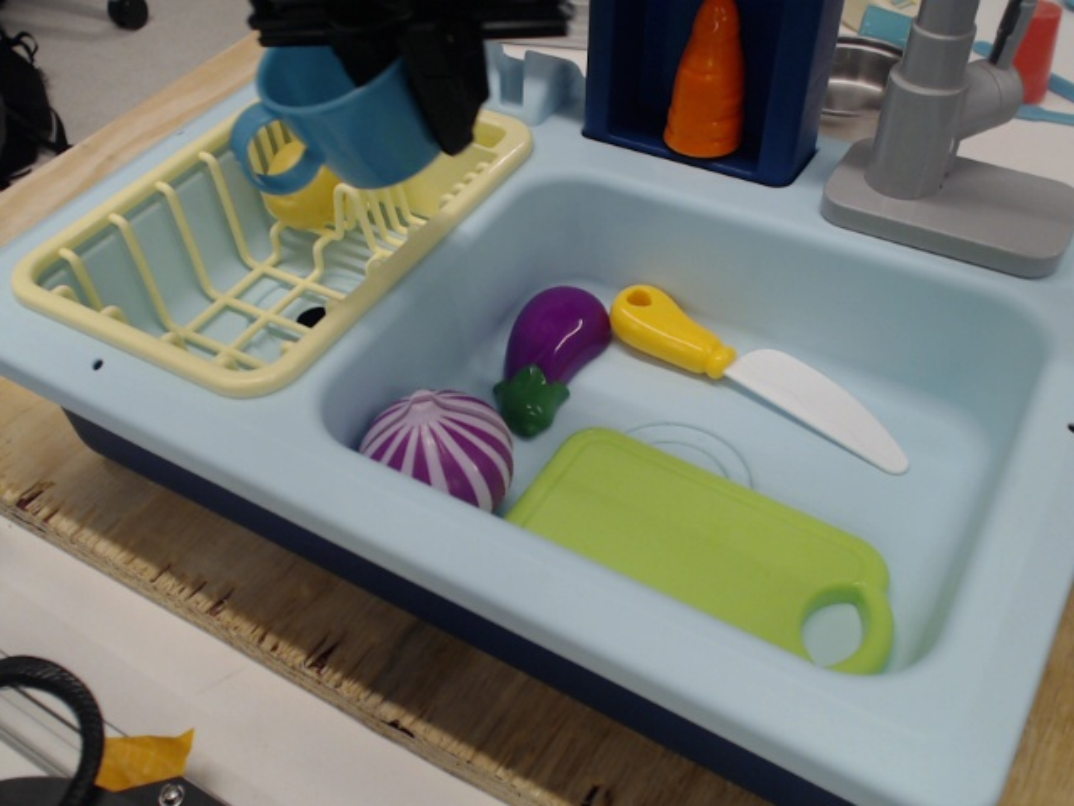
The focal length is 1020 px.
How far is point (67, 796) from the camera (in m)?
0.268
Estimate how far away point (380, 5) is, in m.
0.305
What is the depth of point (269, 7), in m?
0.316
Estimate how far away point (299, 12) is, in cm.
31.4
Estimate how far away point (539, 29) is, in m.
0.290
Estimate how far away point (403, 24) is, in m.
0.302
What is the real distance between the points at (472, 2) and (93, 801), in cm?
24.2
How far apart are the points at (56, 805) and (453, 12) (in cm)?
24.2
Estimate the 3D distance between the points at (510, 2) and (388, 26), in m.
0.040
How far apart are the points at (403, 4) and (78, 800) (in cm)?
23.9
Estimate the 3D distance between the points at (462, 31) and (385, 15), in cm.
2.4
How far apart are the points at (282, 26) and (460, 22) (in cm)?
6.0
